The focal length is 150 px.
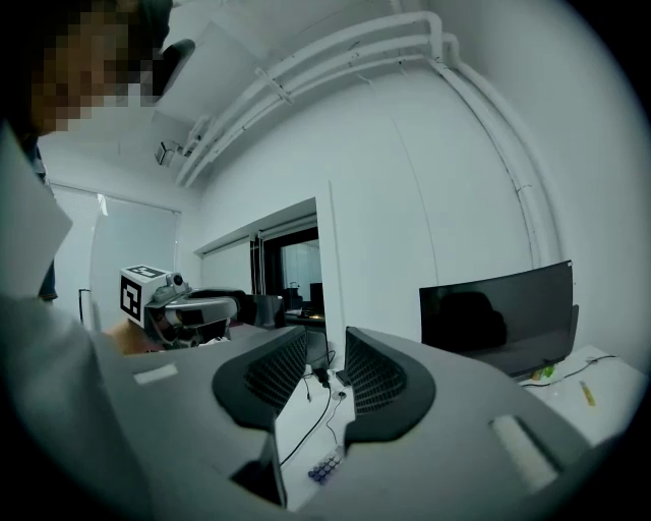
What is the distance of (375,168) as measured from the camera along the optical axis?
2.514 ft

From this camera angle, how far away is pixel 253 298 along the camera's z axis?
77.1cm

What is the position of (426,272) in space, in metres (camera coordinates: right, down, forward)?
(0.455, 0.073, 0.625)

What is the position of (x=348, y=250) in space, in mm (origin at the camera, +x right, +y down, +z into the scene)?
(116, -28, 798)

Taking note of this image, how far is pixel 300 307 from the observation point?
1114 millimetres

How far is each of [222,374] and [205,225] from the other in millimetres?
2256

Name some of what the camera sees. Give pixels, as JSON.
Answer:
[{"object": "cable", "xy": [314, 425]}]

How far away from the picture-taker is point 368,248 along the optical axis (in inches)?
29.68

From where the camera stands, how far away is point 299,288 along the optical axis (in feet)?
3.735

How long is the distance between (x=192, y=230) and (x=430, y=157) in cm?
275.6

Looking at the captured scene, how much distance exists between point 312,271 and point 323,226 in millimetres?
376

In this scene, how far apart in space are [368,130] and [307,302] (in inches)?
47.73

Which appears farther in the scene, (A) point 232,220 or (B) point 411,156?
(A) point 232,220

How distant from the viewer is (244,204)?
1.263m

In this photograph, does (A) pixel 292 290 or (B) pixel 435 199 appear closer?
(B) pixel 435 199

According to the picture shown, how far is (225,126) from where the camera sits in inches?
46.96

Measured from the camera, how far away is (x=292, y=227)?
47.34 inches

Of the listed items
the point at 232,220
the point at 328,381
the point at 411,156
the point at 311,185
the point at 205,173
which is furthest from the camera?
the point at 205,173
